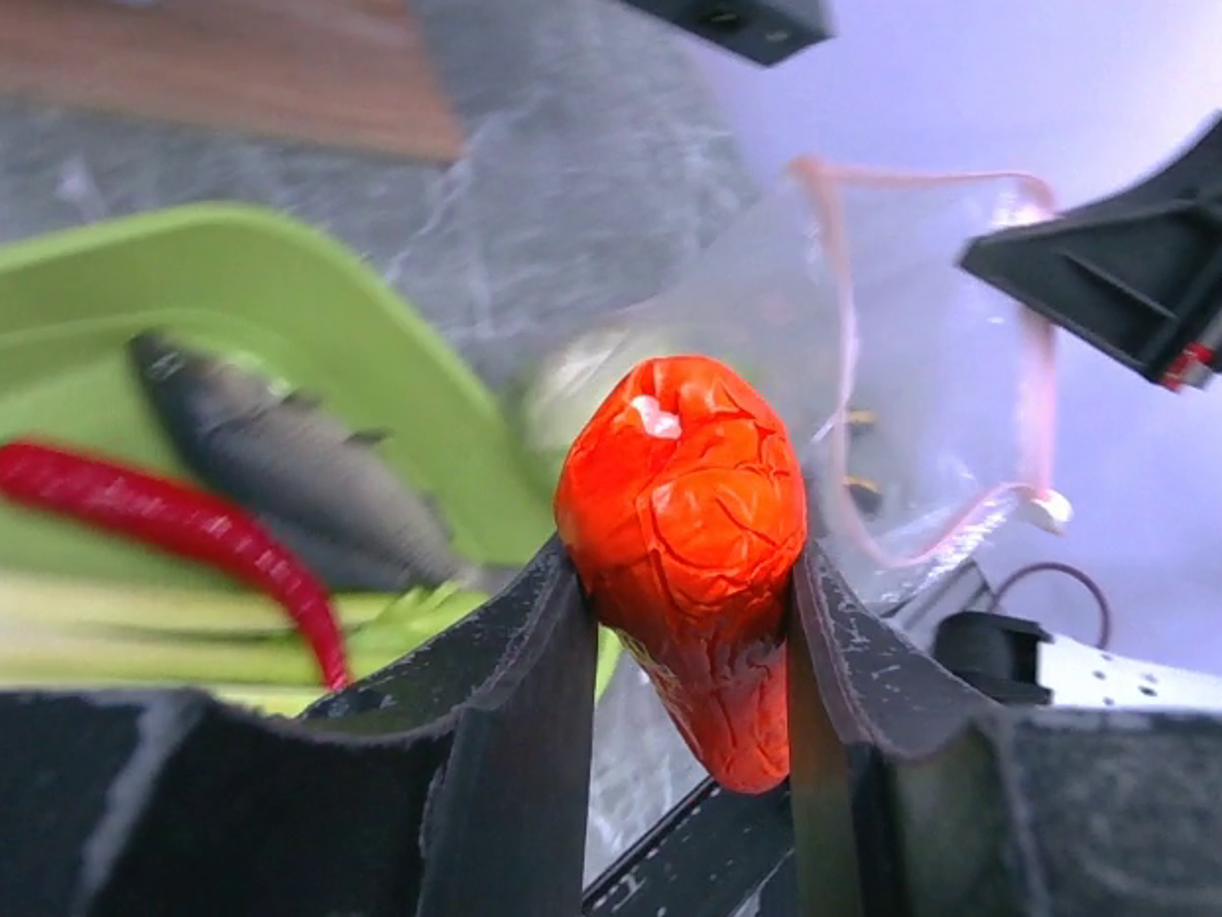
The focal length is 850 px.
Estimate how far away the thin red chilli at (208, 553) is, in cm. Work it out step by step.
Physical size: about 13.7 cm
Endpoints: (16, 441), (339, 630)
Apparent size = sqrt((339 - 16)^2 + (630 - 441)^2) = 374 px
Depth = focal length * physical size / apparent size = 850 * 13.7 / 374 = 31.1 cm
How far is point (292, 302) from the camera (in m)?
0.40
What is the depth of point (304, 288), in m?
0.39
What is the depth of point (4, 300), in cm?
30.5
